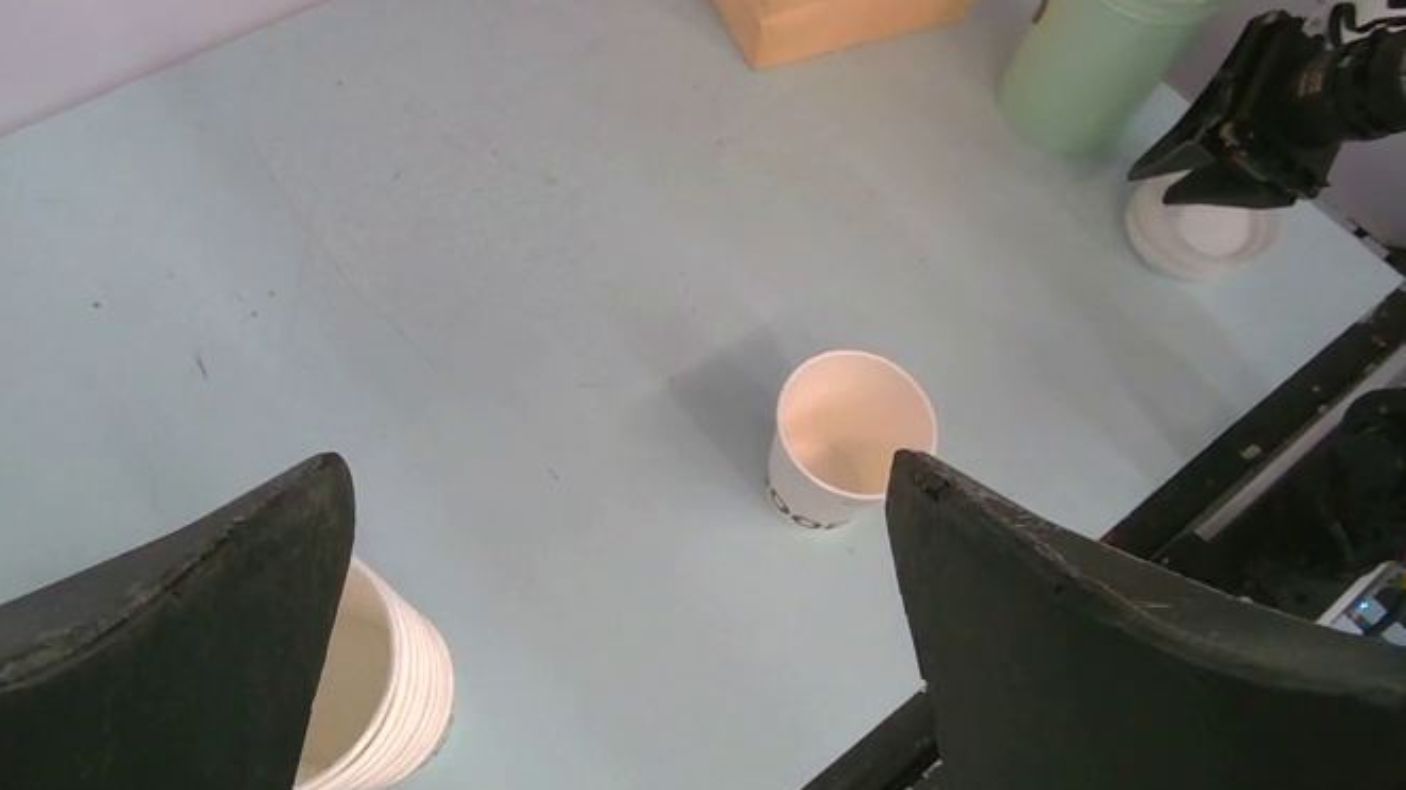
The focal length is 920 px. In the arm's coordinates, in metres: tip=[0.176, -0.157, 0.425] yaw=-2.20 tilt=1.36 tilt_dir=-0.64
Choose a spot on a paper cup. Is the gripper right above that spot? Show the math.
Paper cup: at (852, 410)
Spot straight below the gripper: (593, 730)
Error right in the image ~ 0.154 m
Error up in the image ~ 0.178 m
Image right, in the arm's axes = (cos(yaw), sin(yaw)) = (cos(-2.20), sin(-2.20)) = (-0.589, -0.808)
Image up, in the arm's axes = (-sin(yaw), cos(yaw)) = (0.808, -0.589)
Move = error right * image right + error up * image up = 0.154 * (-0.589, -0.808) + 0.178 * (0.808, -0.589) = (0.053, -0.229) m
Goal = tip + move = (0.176, -0.157) + (0.053, -0.229) = (0.229, -0.386) m
Distance to move = sqrt(0.053**2 + (-0.229)**2) = 0.235 m
Lined up (within 0.02 m)? 0.235 >= 0.02, so no
